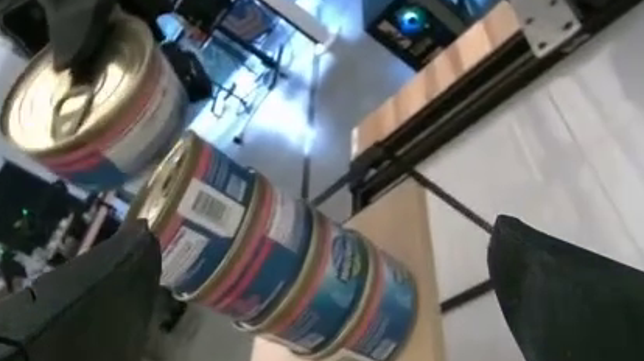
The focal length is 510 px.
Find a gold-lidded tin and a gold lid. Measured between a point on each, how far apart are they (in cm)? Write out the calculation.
Gold-lidded tin: pixel (98, 128), depth ~ 22.0 cm
Gold lid: pixel (58, 112), depth ~ 24.0 cm
Difference across the image ~ 2.8 cm
Depth difference = 24.0 - 22.0 = 2.0 cm
Total distance = sqrt(difference across the image**2 + depth difference**2) = sqrt(2.8**2 + 2.0**2) = 3.4 cm
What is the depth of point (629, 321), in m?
0.069
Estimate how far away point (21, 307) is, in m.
0.067
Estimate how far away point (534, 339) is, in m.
0.090
